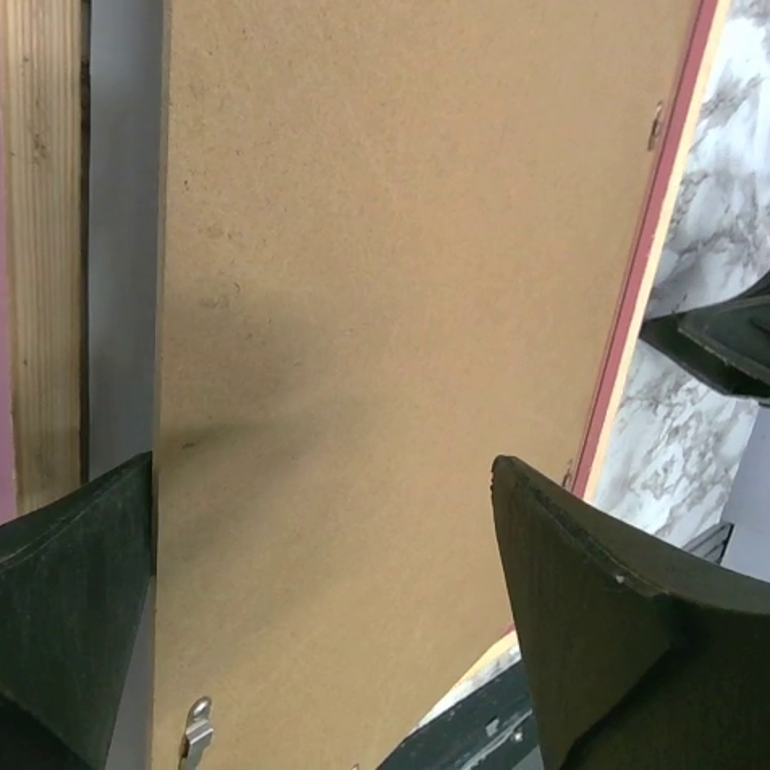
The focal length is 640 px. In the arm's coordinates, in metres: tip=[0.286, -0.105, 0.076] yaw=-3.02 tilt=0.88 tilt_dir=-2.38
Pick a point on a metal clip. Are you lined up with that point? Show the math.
Metal clip: at (198, 733)
Going straight down, the gripper lands at: (262, 434)
Gap right in the image ~ -0.028 m
Gap up in the image ~ -0.089 m
Image right, in the arm's axes = (cos(yaw), sin(yaw)) = (cos(-3.02), sin(-3.02)) = (-0.993, -0.121)
Image up, in the arm's axes = (-sin(yaw), cos(yaw)) = (0.121, -0.993)
Move = gap right * image right + gap up * image up = -0.028 * (-0.993, -0.121) + (-0.089) * (0.121, -0.993) = (0.017, 0.092) m
New position = tip + move = (0.286, -0.105) + (0.017, 0.092) = (0.303, -0.013) m
Distance to move = sqrt(0.017**2 + 0.092**2) = 0.094 m
Lined up (within 0.02 m)? 0.094 >= 0.02, so no
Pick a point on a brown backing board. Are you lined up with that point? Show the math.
Brown backing board: at (406, 180)
Going straight down, the gripper lands at: (262, 434)
Gap right in the image ~ 0.059 m
Gap up in the image ~ 0.059 m
Image right, in the arm's axes = (cos(yaw), sin(yaw)) = (cos(-3.02), sin(-3.02)) = (-0.993, -0.121)
Image up, in the arm's axes = (-sin(yaw), cos(yaw)) = (0.121, -0.993)
Move = gap right * image right + gap up * image up = 0.059 * (-0.993, -0.121) + 0.059 * (0.121, -0.993) = (-0.051, -0.066) m
New position = tip + move = (0.286, -0.105) + (-0.051, -0.066) = (0.235, -0.171) m
Distance to move = sqrt((-0.051)**2 + (-0.066)**2) = 0.083 m
Lined up (within 0.02 m)? 0.083 >= 0.02, so no
